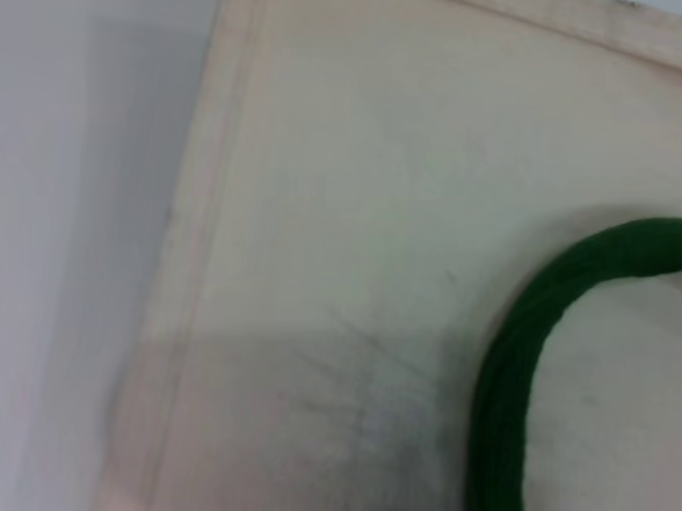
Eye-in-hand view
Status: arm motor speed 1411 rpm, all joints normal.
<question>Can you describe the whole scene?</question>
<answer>A pale, off-white surface with a raised or seamed border fills most of the view, with a plain greyish area along the left side. A thick dark green band curves in from the right edge down to the bottom. The lower part of the surface is in shadow and has some dark smudges and scuffs.</answer>
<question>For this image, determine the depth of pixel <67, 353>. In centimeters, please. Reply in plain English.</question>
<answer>The camera is 19.7 cm from pixel <67, 353>.</answer>
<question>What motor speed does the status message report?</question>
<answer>1411 rpm</answer>
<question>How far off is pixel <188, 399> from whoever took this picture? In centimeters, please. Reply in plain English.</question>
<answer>19.7 cm from the camera.</answer>
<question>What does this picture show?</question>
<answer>It shows a close-up of a thick, curved green cord-like object on a pale, scuffed surface.</answer>
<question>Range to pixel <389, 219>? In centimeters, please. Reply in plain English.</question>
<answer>About 21.5 cm.</answer>
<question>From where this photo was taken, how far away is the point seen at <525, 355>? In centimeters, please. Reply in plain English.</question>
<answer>That's 21.3 cm.</answer>
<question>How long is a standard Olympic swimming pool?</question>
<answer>50 metres</answer>
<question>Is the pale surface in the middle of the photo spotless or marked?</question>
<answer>It is marked with dark smudges and scuffs.</answer>
